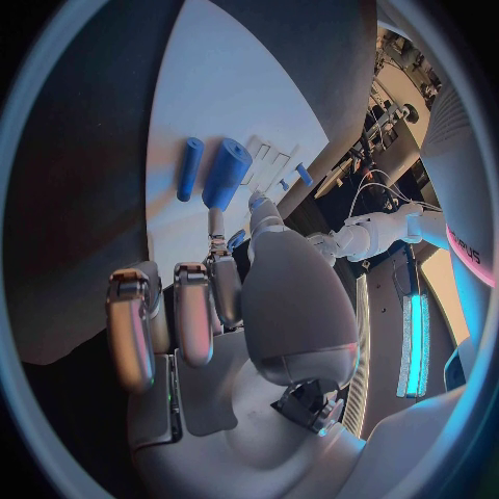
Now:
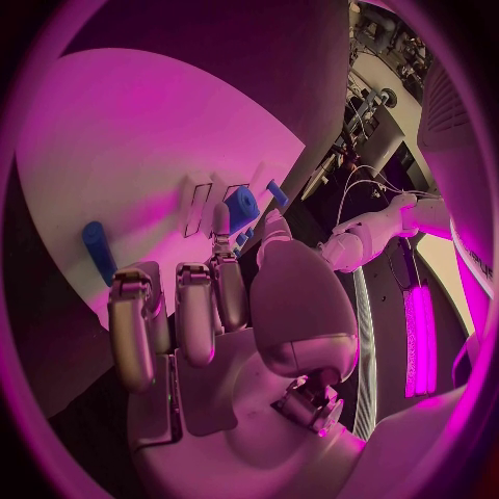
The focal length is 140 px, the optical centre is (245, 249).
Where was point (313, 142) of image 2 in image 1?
[336, 141]
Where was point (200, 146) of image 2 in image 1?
[270, 117]
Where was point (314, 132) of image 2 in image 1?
[337, 131]
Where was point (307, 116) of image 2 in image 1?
[334, 117]
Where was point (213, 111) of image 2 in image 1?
[283, 98]
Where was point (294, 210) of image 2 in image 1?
[305, 207]
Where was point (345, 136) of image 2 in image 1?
[364, 142]
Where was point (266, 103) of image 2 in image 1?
[311, 101]
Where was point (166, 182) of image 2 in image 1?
[245, 133]
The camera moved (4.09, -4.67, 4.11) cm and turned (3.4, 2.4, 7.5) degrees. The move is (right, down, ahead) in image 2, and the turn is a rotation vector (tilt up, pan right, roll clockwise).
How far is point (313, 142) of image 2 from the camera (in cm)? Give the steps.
In image 1: (336, 141)
Lens distortion: too large to triangulate
Depth ≈ 29.4 cm
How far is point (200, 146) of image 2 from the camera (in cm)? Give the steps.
In image 1: (270, 117)
Lens distortion: too large to triangulate
Depth ≈ 9.1 cm
